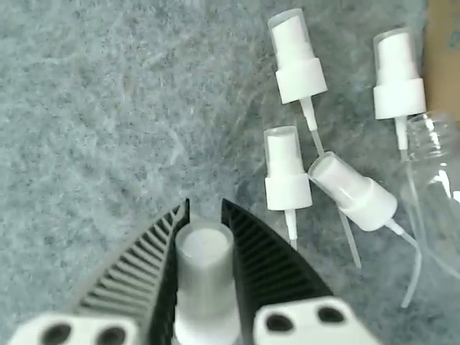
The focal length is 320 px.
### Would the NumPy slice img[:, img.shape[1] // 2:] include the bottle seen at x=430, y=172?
yes

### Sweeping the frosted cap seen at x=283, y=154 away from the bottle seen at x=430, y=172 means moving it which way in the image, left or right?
left

